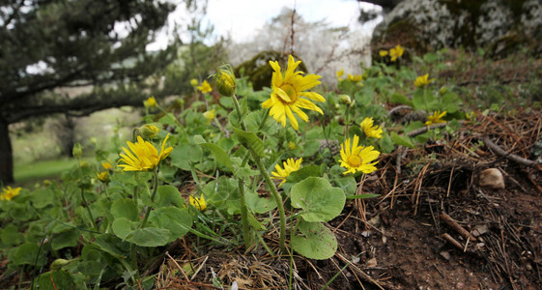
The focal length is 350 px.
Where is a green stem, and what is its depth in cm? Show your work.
Position in the image: (274, 195)
Edge pixels: (250, 148), (285, 251)
Apparent size = √((285 - 250)² + (251 - 148)²) = 109 px
True size ≈ 8.1 cm
Depth = focal length · true size / apparent size = 350 · 8.1 / 109 = 26.0 cm
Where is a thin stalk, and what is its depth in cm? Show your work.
Position in the image: (242, 188)
Edge pixels: (234, 95), (247, 247)
Apparent size = √((247 - 234)² + (247 - 95)²) = 153 px
True size ≈ 12.4 cm
Depth = focal length · true size / apparent size = 350 · 12.4 / 153 = 28.4 cm
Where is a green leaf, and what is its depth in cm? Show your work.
Position in the image: (317, 199)
Edge pixels: (291, 190), (343, 207)
Apparent size = √((343 - 291)² + (207 - 190)²) = 55 px
True size ≈ 4.4 cm
Depth = focal length · true size / apparent size = 350 · 4.4 / 55 = 28.0 cm
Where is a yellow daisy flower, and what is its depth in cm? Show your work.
Position in the image: (292, 94)
Edge pixels: (291, 55), (292, 126)
Apparent size = √((292 - 291)² + (126 - 55)²) = 71 px
True size ≈ 5.2 cm
Depth = focal length · true size / apparent size = 350 · 5.2 / 71 = 25.6 cm
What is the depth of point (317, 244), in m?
0.282
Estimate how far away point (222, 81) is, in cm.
24.3
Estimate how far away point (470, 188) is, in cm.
35.7
